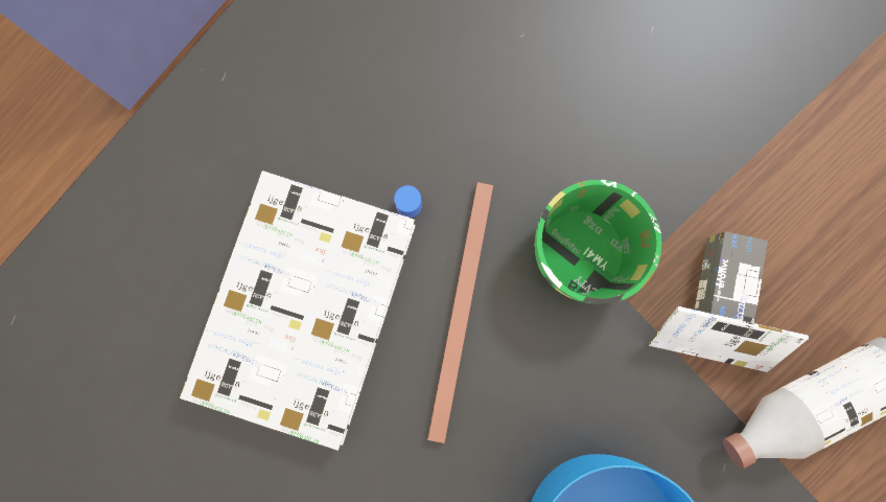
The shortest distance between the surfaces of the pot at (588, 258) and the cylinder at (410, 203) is 114 millimetres.
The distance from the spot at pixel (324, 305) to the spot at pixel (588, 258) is 265 millimetres.
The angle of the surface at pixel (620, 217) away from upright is 10°.
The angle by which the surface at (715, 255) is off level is 90°.
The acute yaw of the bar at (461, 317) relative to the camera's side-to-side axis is 79°.
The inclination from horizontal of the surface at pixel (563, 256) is 0°.
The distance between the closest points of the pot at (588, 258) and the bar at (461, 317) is 52 millimetres.
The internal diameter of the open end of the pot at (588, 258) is 103 millimetres.
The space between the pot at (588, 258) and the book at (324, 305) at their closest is 117 millimetres.
